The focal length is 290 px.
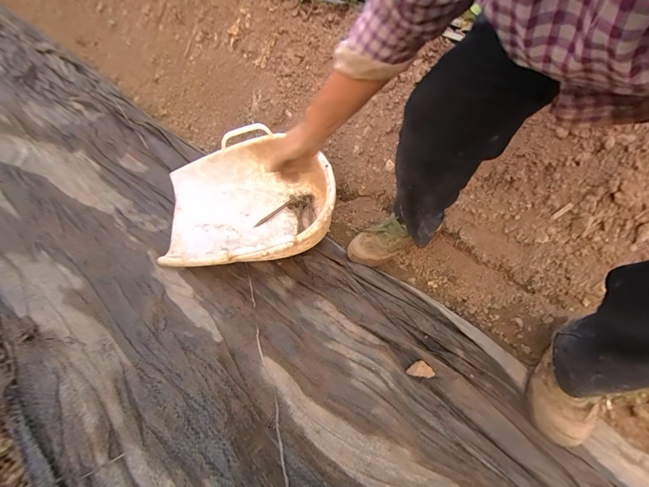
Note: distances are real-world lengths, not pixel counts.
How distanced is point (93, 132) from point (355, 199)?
0.972 meters

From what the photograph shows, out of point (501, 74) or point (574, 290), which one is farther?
point (574, 290)

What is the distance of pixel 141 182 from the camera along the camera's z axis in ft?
2.907

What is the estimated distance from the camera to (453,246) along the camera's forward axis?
29.89 inches

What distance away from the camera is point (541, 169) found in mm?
680

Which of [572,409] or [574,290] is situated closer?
[572,409]

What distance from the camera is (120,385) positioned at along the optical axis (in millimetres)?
337

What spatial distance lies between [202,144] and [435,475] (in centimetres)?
110.6

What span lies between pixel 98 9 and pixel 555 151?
7.249 ft

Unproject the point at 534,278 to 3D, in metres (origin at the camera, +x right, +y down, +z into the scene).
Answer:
(0.490, 0.081, 0.684)

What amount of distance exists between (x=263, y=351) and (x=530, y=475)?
0.471 meters

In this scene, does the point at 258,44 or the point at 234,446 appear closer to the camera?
the point at 234,446

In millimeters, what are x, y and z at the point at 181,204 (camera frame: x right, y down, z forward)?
(-376, -104, 774)

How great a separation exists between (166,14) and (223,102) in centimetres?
59.0

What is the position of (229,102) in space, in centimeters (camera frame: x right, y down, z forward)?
(-35.1, -51.9, 108.7)

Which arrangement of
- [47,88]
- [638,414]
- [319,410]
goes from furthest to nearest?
1. [47,88]
2. [638,414]
3. [319,410]

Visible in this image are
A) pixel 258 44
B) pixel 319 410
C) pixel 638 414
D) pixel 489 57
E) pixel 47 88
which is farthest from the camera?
pixel 47 88

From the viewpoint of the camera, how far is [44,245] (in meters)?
0.491

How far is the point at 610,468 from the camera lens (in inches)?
19.18

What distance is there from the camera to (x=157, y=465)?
27.8 centimetres

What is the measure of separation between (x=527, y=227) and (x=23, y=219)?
102.1 centimetres

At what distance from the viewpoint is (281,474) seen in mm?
326

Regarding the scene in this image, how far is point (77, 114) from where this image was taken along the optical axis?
1.141 metres
